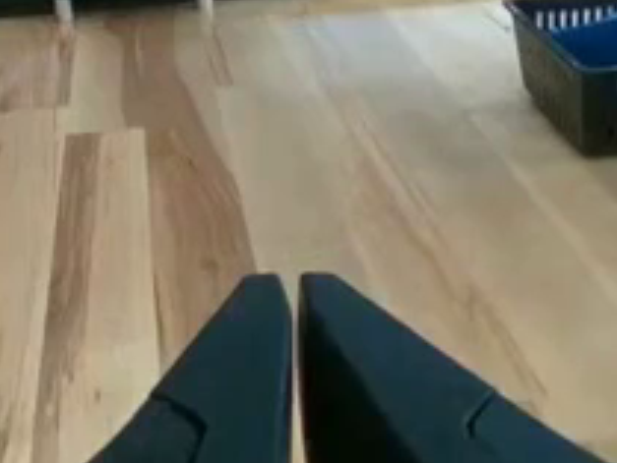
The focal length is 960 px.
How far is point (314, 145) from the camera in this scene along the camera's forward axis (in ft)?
1.67

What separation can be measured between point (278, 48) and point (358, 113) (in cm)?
11.3

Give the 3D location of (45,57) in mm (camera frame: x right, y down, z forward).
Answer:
(-178, -118, 624)

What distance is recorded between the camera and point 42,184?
0.47 metres

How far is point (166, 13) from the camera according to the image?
2.280 ft

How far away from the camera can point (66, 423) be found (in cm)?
32.9

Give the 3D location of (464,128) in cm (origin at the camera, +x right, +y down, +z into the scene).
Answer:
(8.3, -5.7, 52.3)

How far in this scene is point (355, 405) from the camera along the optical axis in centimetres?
7.8

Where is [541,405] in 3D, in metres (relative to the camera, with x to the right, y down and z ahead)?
(0.078, 0.058, 0.339)

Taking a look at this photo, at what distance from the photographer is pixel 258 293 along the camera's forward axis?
9.9cm

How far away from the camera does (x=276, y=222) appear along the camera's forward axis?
0.44 meters

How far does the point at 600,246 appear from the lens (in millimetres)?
423

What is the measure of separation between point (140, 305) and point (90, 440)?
0.252 ft

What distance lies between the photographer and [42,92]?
0.57 m

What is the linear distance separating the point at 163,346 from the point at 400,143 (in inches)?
7.87

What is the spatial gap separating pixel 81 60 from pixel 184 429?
0.58 metres
